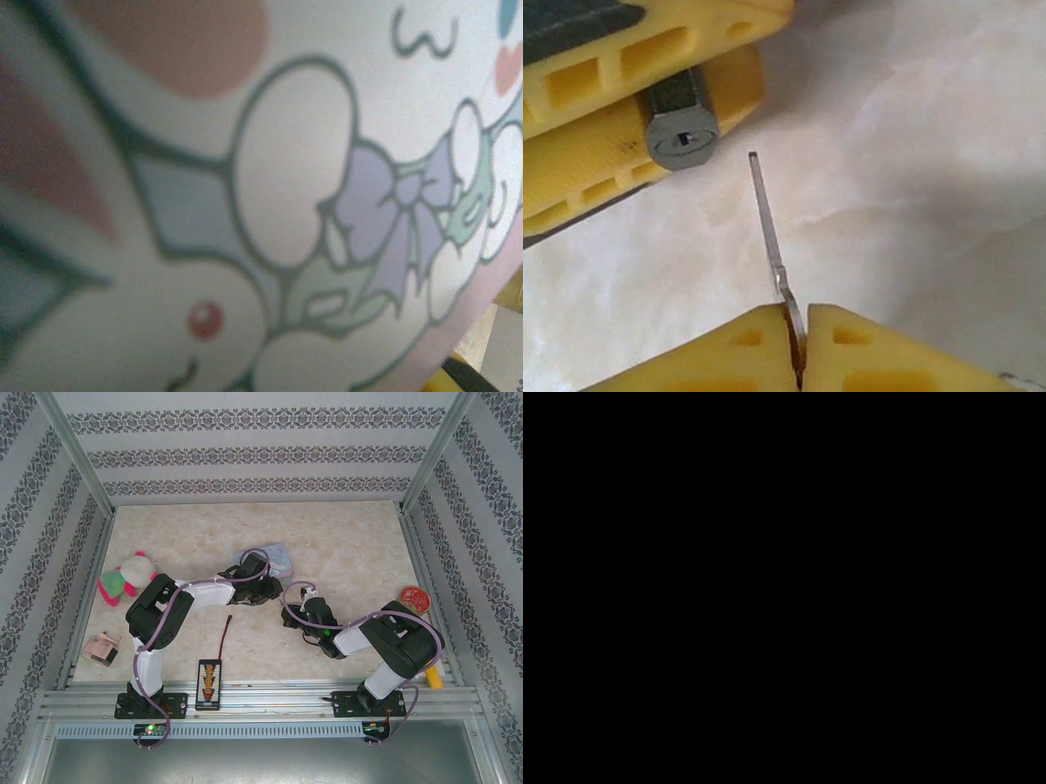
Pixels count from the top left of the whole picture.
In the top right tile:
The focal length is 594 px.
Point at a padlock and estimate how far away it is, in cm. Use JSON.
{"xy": [680, 129], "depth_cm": 10.7}
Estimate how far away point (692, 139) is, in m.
0.113
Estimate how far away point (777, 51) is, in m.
0.152
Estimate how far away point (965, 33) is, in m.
0.119
